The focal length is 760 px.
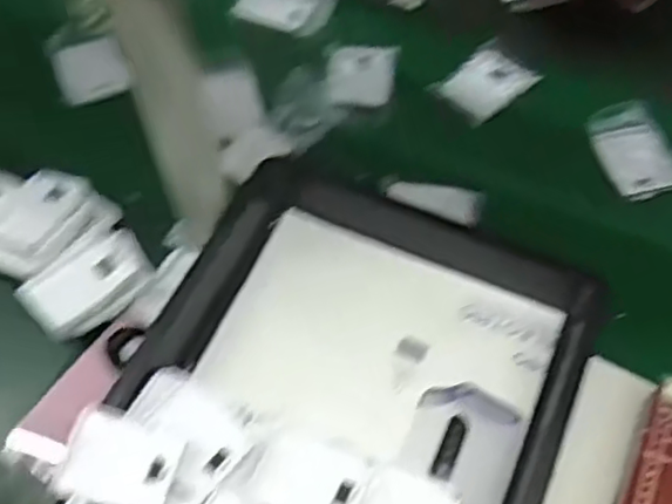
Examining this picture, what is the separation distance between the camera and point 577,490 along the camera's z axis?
0.687 meters

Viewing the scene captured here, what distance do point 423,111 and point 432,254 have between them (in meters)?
0.282

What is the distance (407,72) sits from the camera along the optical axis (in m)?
0.988

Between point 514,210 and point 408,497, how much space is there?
1.415 feet

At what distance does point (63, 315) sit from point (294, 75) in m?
0.385

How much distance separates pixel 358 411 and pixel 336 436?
1.42 inches

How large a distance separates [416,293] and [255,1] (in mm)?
485

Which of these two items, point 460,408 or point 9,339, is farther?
point 9,339

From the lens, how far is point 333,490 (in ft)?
2.034

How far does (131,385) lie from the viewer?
0.662 metres

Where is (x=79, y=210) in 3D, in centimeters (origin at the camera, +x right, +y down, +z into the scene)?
(-25.4, -4.1, 76.9)

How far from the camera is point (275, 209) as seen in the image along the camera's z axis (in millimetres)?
778

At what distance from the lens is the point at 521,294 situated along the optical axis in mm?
757

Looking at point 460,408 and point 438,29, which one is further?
point 438,29

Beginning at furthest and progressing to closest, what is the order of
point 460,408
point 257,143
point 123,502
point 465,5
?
point 465,5
point 257,143
point 460,408
point 123,502

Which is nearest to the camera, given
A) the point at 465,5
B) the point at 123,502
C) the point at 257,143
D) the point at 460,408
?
the point at 123,502

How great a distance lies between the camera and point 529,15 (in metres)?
0.965

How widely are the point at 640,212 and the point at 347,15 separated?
44.2 cm

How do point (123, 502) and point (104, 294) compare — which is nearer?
point (123, 502)

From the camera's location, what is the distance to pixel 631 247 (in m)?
0.910

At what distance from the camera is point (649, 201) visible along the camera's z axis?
88.4 cm

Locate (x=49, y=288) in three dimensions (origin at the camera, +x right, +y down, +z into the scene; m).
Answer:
(-0.267, 0.035, 0.726)

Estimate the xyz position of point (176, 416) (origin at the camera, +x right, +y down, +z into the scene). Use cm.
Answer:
(-13.6, 14.0, 65.6)
